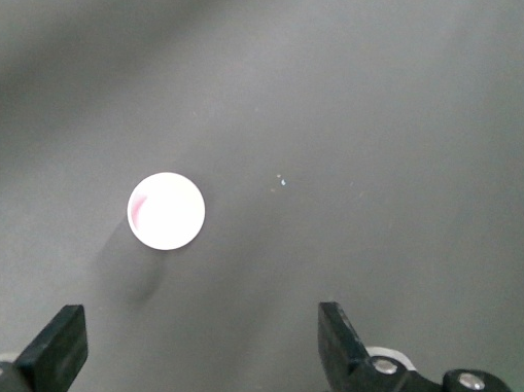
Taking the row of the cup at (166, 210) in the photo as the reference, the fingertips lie below it.
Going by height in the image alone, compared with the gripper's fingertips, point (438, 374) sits lower.
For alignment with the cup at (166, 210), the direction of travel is left.
